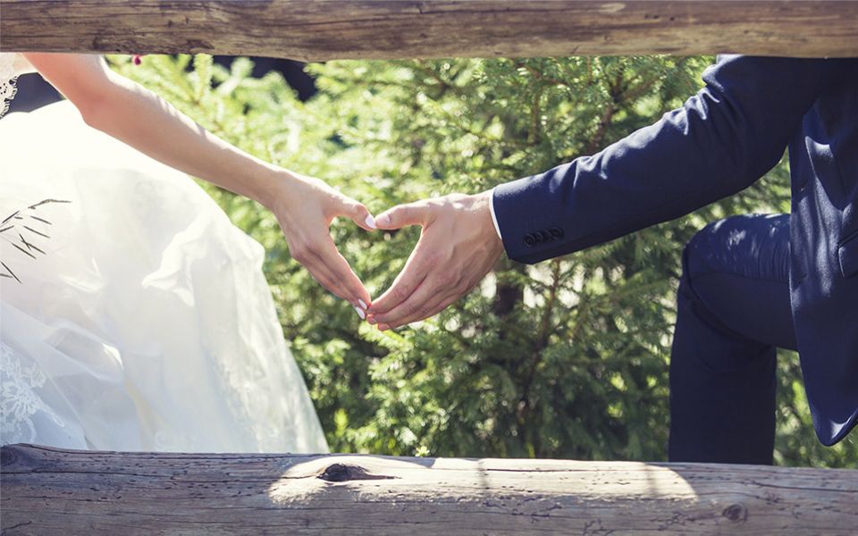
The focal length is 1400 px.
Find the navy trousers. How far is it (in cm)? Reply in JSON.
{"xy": [729, 341], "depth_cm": 156.0}
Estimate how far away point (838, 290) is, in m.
1.326
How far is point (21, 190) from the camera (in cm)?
148.3
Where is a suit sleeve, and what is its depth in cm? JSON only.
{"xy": [665, 161], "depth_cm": 134.8}
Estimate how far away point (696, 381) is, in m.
1.581
